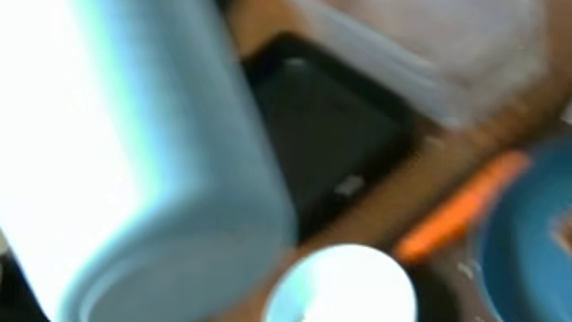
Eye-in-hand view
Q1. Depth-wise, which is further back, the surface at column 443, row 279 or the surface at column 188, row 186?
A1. I'd go with the surface at column 443, row 279.

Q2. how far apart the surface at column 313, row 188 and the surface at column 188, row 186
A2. It's about 470 mm.

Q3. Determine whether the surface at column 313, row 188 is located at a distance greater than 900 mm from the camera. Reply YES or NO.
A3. NO

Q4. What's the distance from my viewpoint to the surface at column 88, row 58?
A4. About 117 mm.

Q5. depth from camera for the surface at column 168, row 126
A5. That's 114 mm.

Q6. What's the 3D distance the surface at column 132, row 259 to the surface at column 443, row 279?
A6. 376 mm or so.

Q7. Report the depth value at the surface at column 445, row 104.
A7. Around 511 mm.

